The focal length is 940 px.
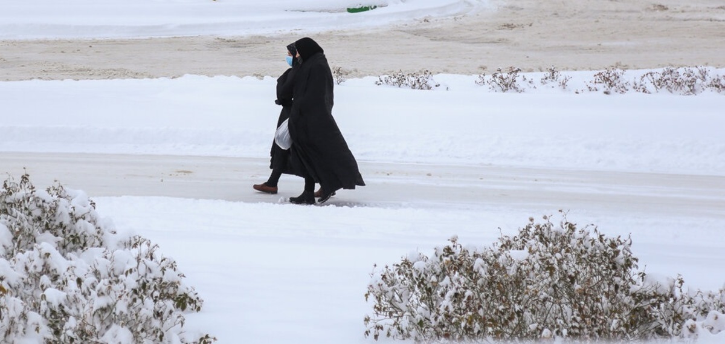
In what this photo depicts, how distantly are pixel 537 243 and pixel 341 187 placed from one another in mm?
3682

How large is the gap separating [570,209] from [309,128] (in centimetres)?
255

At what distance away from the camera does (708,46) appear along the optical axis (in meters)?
25.9

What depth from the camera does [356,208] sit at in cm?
837

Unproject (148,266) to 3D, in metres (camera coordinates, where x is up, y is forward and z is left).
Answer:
(-0.44, 4.41, 1.00)

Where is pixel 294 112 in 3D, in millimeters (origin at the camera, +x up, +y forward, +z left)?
(554, 8727, 630)

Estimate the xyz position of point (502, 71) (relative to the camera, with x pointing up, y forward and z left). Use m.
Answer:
(2.26, 21.11, -3.13)

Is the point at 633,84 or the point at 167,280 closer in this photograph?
the point at 167,280

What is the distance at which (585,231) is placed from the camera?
518 cm

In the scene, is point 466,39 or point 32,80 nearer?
point 32,80

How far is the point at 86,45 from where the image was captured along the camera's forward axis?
2634 cm

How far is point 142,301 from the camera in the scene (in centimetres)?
408

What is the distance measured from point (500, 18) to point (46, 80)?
1791 centimetres

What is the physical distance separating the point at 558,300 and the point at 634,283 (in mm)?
419

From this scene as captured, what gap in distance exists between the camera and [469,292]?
4293mm

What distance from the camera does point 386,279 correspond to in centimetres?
473

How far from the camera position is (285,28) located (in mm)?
29891

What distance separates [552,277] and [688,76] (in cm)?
1347

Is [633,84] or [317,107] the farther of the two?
[633,84]

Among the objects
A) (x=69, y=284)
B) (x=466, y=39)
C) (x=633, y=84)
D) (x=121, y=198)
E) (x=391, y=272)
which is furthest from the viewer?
(x=466, y=39)

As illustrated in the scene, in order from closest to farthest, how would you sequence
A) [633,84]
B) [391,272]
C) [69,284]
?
[69,284]
[391,272]
[633,84]

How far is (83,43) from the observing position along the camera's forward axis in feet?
87.7

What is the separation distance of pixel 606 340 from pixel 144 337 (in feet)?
6.82
